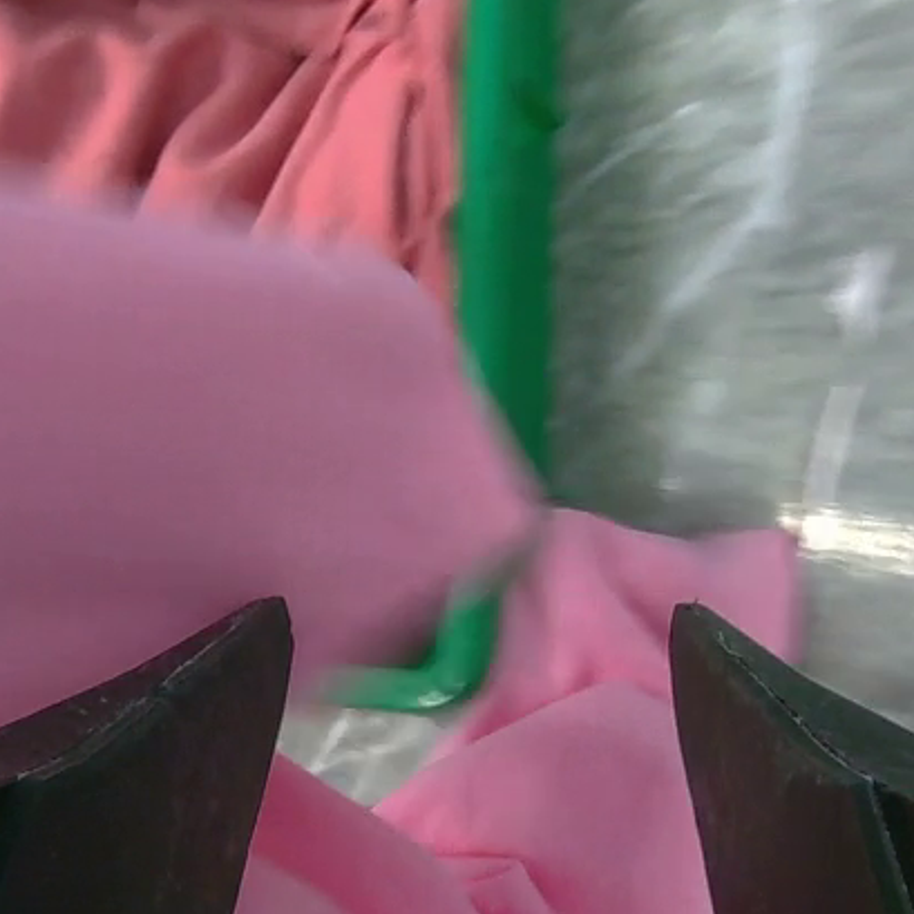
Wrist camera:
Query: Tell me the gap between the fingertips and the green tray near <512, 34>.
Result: 7.5 in.
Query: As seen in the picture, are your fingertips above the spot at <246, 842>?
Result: Yes.
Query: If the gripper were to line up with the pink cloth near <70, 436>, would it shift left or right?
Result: Left.
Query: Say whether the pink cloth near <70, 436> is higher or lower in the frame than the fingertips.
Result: Higher.
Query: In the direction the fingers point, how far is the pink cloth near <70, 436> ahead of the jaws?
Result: 0.2 in.
